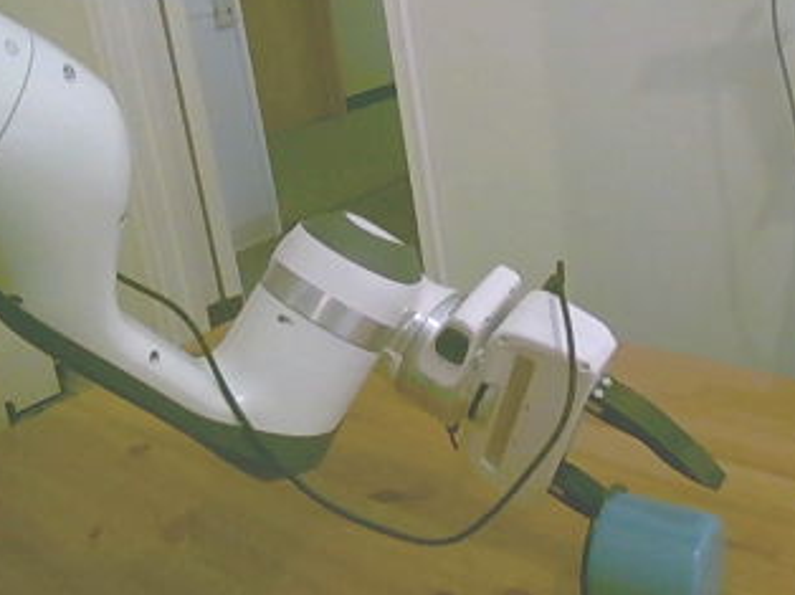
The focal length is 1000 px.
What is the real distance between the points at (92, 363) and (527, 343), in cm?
26.2
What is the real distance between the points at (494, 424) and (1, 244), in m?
0.370
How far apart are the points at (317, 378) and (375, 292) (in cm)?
6.5
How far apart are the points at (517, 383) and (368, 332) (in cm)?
11.6
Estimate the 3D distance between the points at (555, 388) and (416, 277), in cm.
11.8
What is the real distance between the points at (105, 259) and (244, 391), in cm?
13.6
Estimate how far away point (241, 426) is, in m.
0.615
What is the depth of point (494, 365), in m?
0.675
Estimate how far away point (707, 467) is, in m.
0.643
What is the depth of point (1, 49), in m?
0.476
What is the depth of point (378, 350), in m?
0.655
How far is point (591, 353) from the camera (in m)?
0.632
